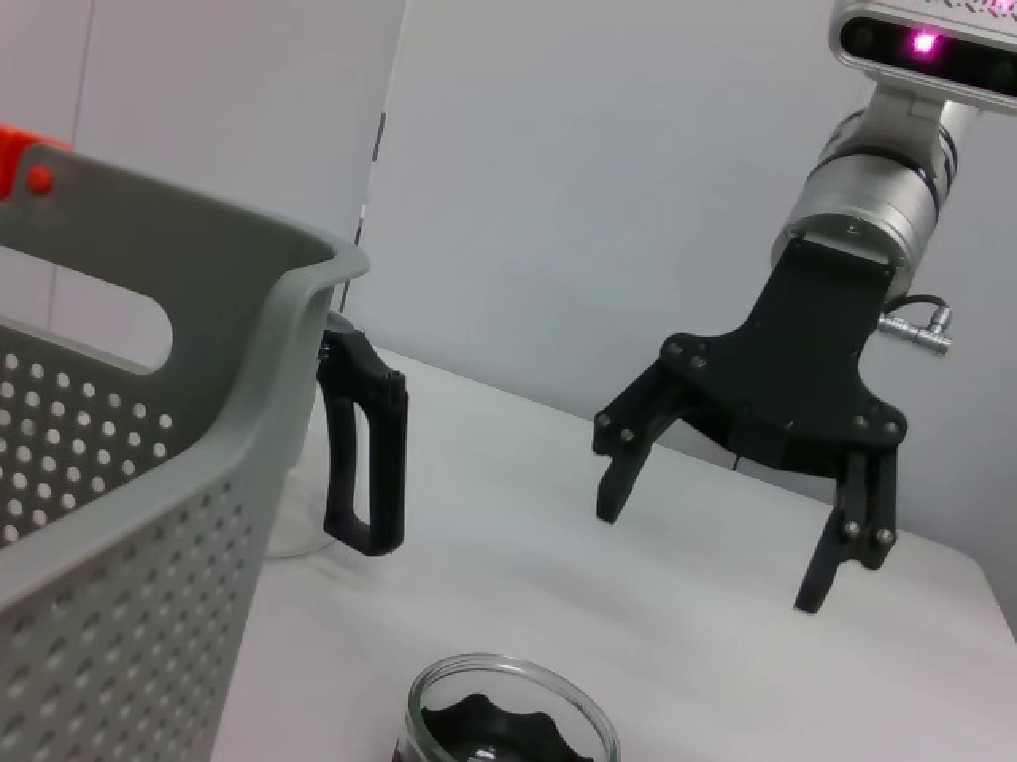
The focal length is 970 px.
Looking at the grey-green storage bin located at (x=132, y=604), would the black handle have to come closer to the camera or go farther from it to end up there?
Answer: closer
in the photo, does the black handle have to go down or up to get to the grey-green storage bin located at (x=132, y=604)?
Answer: down
